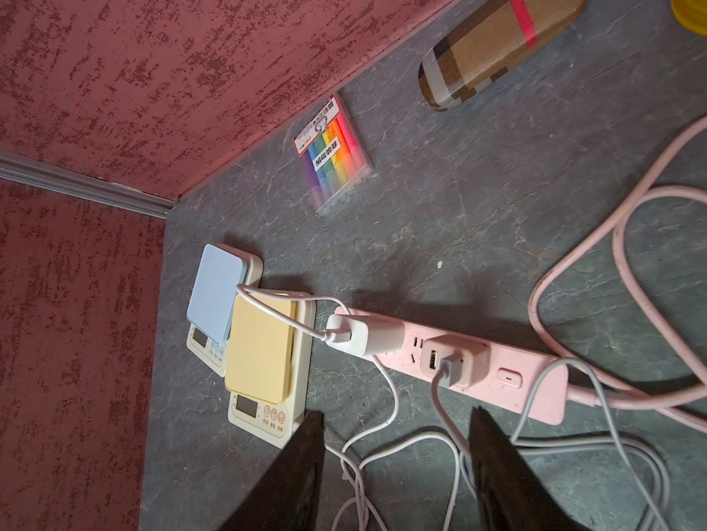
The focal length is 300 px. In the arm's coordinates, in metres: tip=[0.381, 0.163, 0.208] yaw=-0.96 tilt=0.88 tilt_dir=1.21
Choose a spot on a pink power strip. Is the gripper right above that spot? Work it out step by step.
Pink power strip: pixel (517, 366)
Going straight down, the gripper lands at: (394, 430)
Error right in the image ≈ 0.002 m
Error up in the image ≈ 0.006 m
Image right, in the arm's axes = (cos(yaw), sin(yaw)) = (cos(-0.96), sin(-0.96)) = (0.574, -0.819)
Image up, in the arm's axes = (-sin(yaw), cos(yaw)) = (0.819, 0.574)
Move = error right × image right + error up × image up = 0.002 × (0.574, -0.819) + 0.006 × (0.819, 0.574) = (0.006, 0.002) m
Target = tip + move = (0.381, 0.163) + (0.006, 0.002) = (0.387, 0.165) m
Distance to move = √(0.006² + 0.002²) = 0.006 m
Lined up (within 0.02 m)? 0.006 < 0.02, so yes
